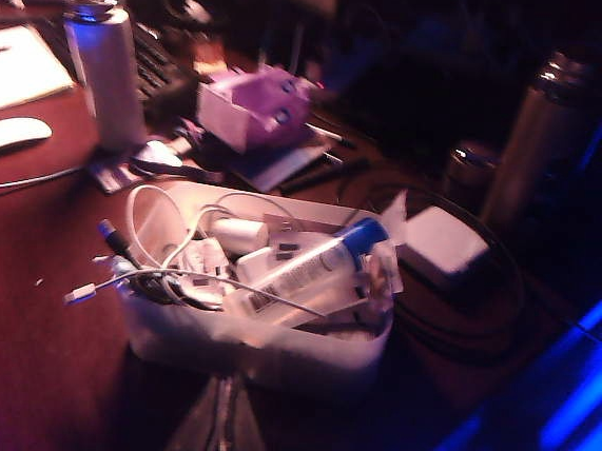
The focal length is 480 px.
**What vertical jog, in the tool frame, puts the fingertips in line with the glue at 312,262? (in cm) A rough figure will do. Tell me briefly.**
It's 17cm down in the gripper's frame.

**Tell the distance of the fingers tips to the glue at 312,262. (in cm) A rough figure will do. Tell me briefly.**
It measures 30cm.

